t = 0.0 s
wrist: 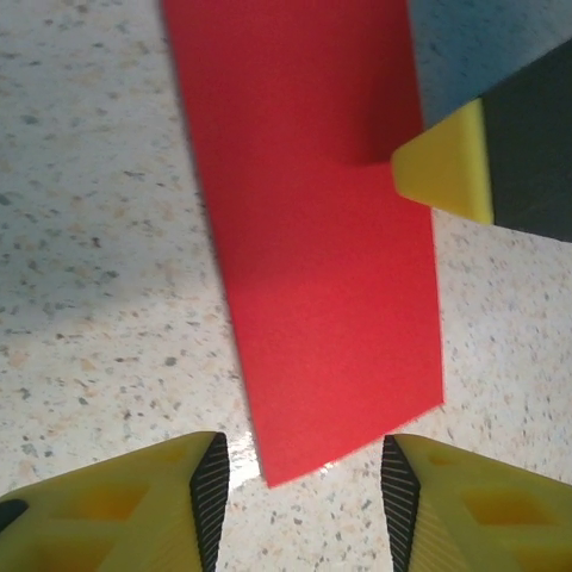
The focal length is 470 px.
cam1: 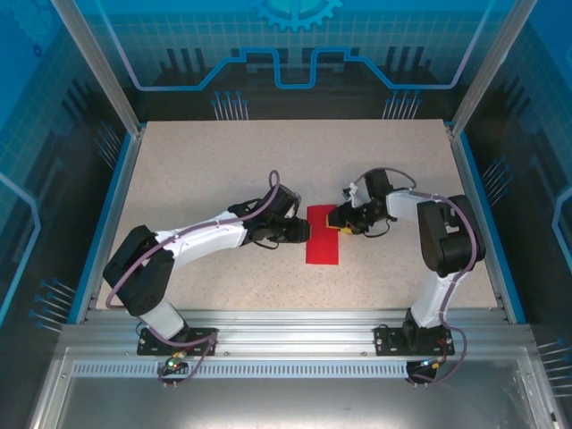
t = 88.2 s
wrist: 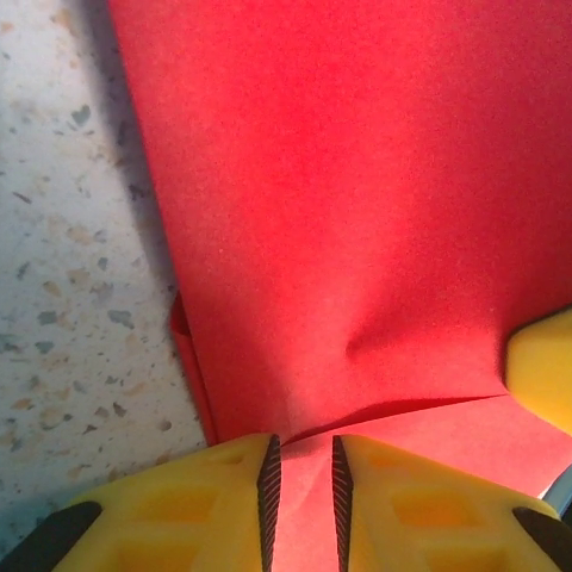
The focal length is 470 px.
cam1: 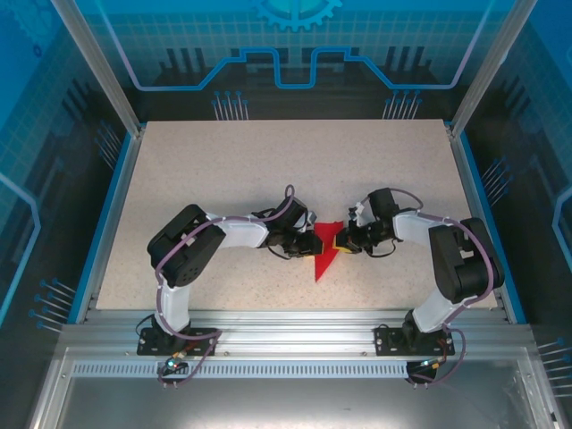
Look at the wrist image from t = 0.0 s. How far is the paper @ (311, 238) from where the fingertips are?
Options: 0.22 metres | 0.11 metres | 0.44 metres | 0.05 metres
0.11 metres
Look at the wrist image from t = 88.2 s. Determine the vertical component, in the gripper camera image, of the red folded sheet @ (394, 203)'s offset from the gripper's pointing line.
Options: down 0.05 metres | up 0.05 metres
up 0.05 metres
